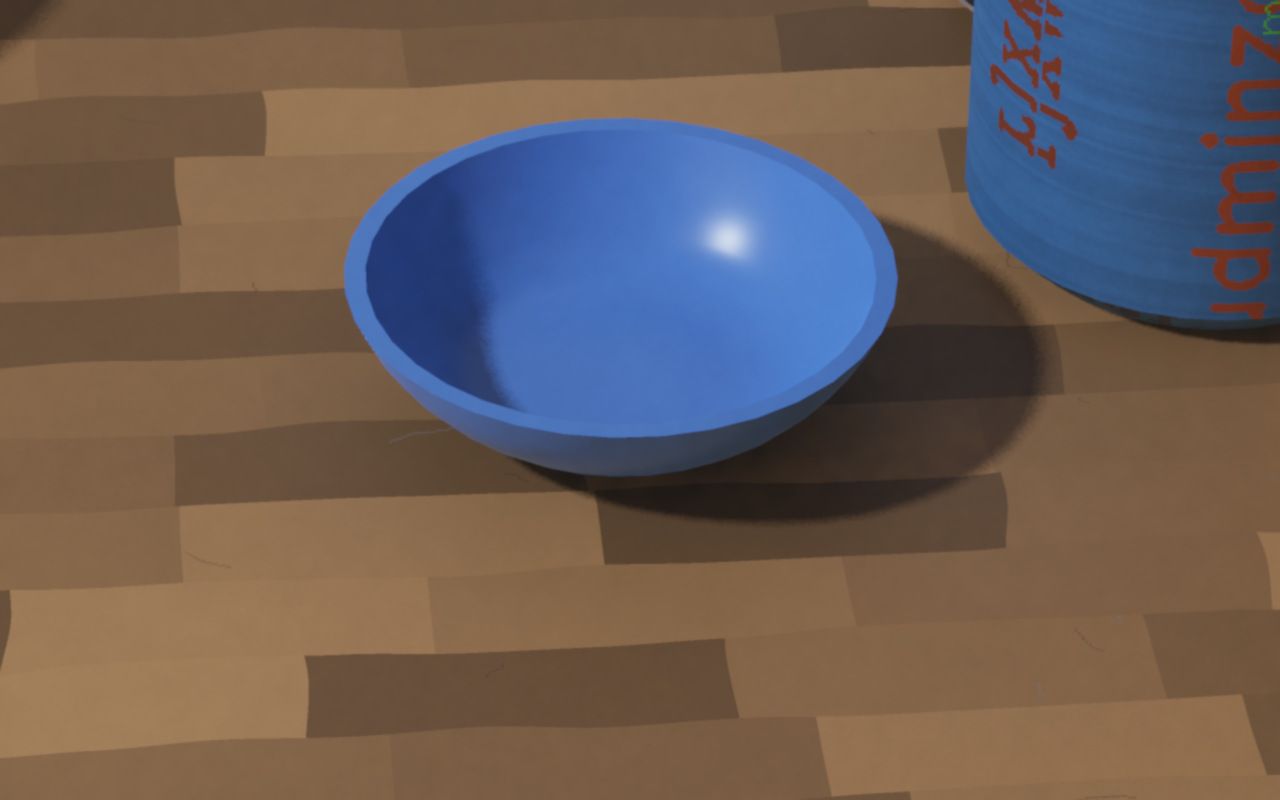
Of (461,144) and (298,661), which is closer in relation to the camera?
(298,661)

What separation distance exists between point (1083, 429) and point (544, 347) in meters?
0.08

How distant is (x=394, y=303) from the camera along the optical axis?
0.85 m

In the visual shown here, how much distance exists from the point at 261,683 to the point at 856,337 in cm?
9.8

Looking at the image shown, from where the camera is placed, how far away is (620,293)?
0.87m

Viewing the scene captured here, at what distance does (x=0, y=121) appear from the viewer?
909 mm

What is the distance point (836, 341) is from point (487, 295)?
5.4 centimetres

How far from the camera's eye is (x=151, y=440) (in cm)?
84.4

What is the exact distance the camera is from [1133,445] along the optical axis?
84.5cm

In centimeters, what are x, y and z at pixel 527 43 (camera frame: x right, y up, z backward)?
(-1.7, 5.5, -92.8)

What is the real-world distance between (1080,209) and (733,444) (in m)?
0.07

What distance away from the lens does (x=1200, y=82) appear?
2.742ft

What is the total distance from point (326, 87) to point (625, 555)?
12.5 cm

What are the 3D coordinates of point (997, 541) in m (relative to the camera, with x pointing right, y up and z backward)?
(0.050, -0.020, -0.827)

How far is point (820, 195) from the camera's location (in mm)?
859

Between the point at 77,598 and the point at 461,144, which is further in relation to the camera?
the point at 461,144

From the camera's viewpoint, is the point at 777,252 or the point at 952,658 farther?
the point at 777,252

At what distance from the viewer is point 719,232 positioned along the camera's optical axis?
86.9cm

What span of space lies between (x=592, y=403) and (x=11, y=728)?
0.10m

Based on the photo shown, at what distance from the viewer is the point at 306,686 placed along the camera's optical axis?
31.50 inches

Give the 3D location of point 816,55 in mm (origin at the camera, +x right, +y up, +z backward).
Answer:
(27, 53, -926)
